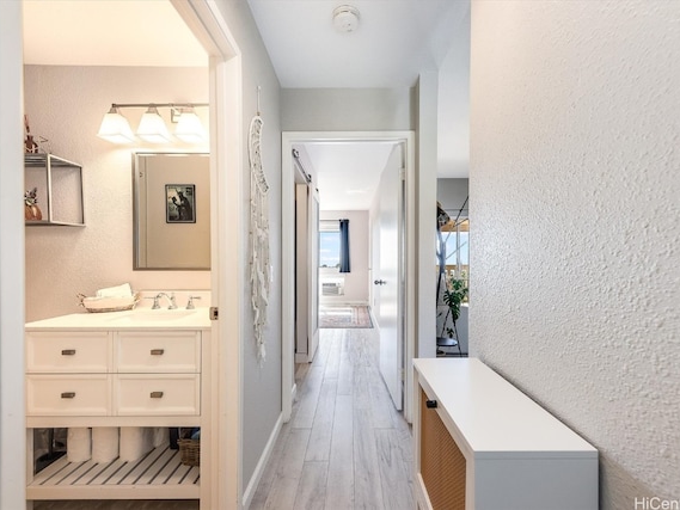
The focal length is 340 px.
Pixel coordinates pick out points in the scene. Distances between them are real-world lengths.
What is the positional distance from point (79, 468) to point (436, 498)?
72.6 inches

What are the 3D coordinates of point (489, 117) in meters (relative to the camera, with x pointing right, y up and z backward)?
(0.50, 0.46, -1.13)

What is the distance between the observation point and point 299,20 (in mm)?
1838

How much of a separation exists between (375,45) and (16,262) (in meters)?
2.08

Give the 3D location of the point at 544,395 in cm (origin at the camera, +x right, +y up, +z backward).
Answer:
(48, -33, -80)

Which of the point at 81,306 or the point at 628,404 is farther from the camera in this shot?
the point at 81,306

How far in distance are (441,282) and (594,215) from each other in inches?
142

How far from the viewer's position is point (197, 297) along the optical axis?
216cm

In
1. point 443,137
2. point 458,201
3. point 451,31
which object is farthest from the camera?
point 458,201

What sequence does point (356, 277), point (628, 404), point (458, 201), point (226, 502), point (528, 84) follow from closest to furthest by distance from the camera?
point (628, 404)
point (528, 84)
point (226, 502)
point (458, 201)
point (356, 277)

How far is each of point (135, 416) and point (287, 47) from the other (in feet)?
7.04

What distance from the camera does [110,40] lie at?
1.90 m

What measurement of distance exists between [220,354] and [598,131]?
4.74ft

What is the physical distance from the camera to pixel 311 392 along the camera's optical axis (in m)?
3.09

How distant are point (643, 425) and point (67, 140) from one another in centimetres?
283

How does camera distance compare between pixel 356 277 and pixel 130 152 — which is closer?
pixel 130 152

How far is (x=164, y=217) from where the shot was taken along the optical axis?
2190 millimetres

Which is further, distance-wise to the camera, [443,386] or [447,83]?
[447,83]

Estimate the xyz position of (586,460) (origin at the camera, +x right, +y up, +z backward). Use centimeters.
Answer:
(45, -38, -62)

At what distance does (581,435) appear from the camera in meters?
0.66

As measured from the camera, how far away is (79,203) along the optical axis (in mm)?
2134

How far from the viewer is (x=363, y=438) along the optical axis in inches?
89.7

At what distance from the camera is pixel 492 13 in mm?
1096
